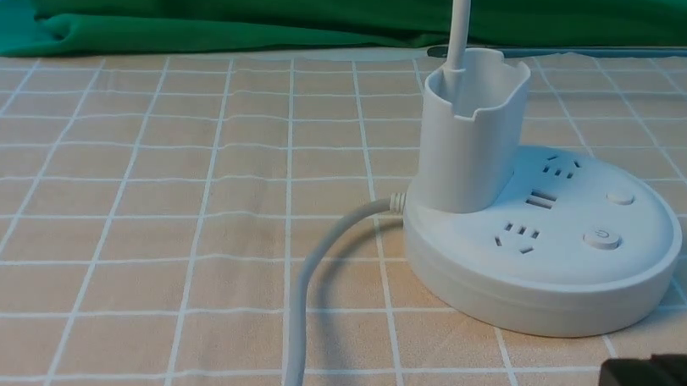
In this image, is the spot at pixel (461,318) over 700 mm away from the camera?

no

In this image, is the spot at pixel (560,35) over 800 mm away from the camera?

no

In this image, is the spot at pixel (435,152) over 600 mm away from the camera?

no

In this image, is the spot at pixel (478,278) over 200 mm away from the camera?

yes

